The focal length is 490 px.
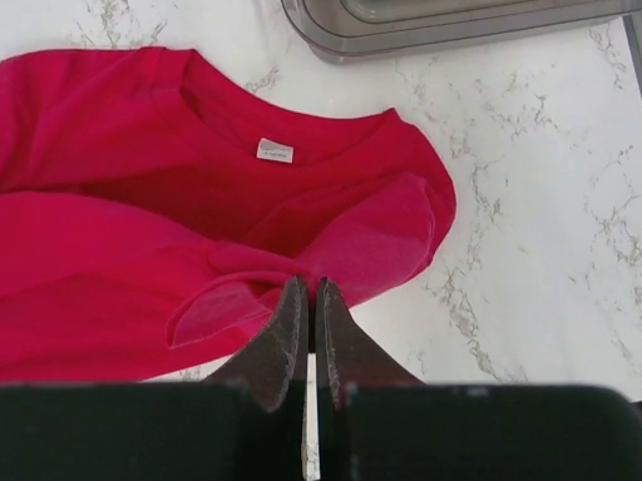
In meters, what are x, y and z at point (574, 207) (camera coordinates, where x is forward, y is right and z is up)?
(0.392, 0.205, 0.027)

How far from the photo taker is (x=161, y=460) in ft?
0.103

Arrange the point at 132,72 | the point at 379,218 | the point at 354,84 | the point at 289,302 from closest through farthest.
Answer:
the point at 289,302
the point at 379,218
the point at 132,72
the point at 354,84

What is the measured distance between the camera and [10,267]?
0.312 m

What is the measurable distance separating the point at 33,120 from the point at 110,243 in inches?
4.34

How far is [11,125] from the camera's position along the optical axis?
33.0 cm

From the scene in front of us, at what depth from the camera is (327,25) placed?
37.8 centimetres

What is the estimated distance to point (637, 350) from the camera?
39.1 centimetres

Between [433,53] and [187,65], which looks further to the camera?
[433,53]

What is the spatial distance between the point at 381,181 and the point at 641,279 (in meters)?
0.232

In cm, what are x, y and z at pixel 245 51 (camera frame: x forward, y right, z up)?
(37.1, -5.8, 14.5)

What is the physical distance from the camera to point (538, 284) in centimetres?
38.5

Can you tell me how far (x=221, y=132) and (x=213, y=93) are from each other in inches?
1.20

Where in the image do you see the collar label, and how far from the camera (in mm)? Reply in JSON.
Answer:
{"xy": [276, 150], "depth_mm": 358}

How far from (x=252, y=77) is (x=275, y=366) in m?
0.325

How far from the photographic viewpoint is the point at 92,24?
1.183 ft

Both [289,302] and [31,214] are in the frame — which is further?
[31,214]

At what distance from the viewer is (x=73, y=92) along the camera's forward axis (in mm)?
340
